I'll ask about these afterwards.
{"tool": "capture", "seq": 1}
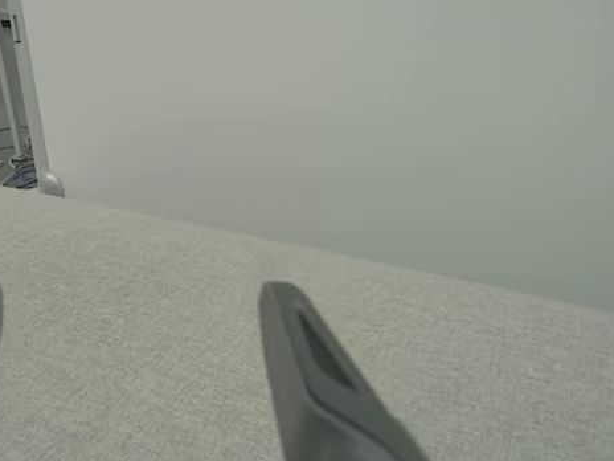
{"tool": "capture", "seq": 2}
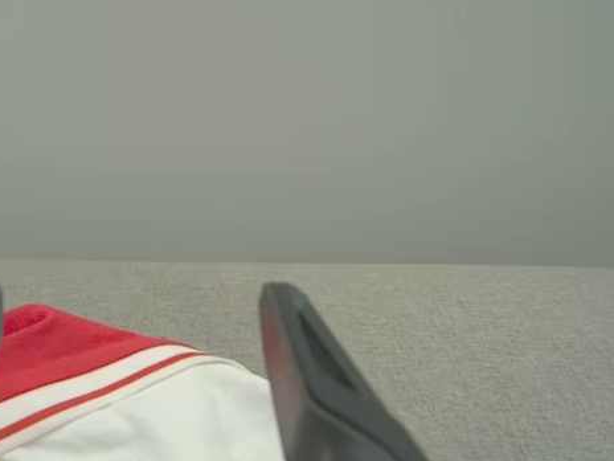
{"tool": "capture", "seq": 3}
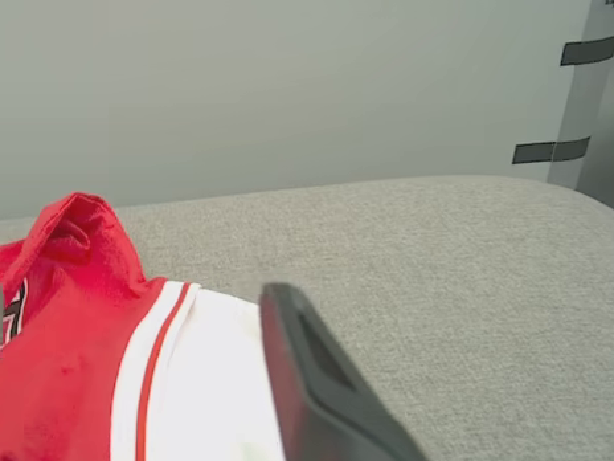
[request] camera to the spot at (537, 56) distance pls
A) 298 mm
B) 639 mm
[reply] B) 639 mm
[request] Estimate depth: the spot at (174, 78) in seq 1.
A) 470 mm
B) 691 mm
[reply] B) 691 mm
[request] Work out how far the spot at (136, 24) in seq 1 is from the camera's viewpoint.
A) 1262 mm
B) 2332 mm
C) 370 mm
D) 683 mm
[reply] D) 683 mm
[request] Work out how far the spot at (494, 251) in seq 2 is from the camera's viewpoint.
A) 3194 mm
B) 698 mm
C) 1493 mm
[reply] B) 698 mm
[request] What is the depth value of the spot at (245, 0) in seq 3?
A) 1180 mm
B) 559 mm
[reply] B) 559 mm
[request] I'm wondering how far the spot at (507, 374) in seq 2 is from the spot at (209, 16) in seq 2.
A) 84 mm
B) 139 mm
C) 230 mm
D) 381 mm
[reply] D) 381 mm
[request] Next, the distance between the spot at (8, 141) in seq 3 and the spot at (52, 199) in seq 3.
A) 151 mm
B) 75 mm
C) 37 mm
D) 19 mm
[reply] B) 75 mm
